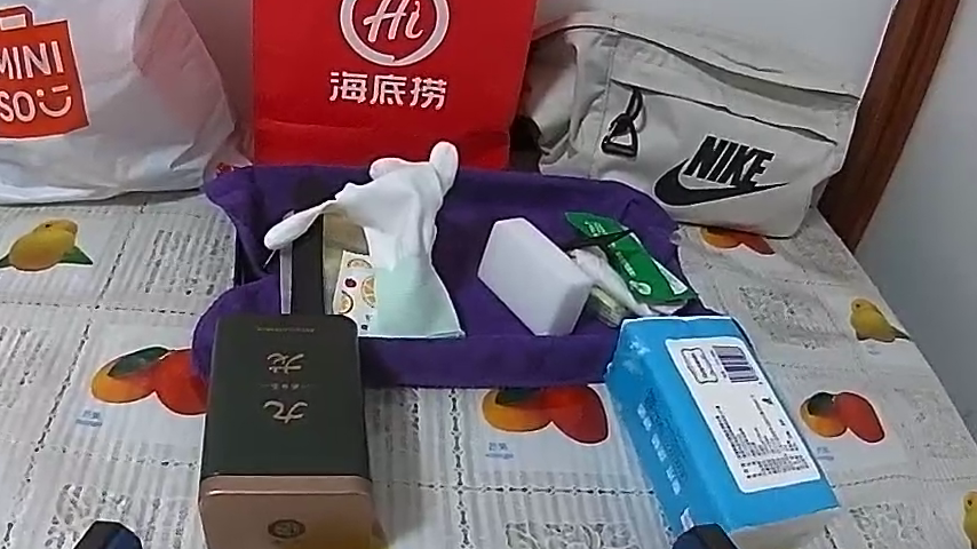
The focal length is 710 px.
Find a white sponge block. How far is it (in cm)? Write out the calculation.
Pixel: (539, 276)
Endpoints: (490, 234), (577, 321)
Apparent span = sqrt((577 - 490)**2 + (321 - 234)**2) = 123 px
Physical span ~ 8.8 cm
Distance = focal length * physical span / apparent span = 710 * 8.8 / 123 = 50.8 cm
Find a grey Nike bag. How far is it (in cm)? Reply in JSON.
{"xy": [693, 138], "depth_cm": 57.7}
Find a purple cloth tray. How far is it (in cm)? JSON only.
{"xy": [419, 361], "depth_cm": 42.3}
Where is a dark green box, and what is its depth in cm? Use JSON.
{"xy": [286, 430], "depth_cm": 32.6}
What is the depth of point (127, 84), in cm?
45.3
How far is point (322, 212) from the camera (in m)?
0.471
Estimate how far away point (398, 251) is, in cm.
45.3
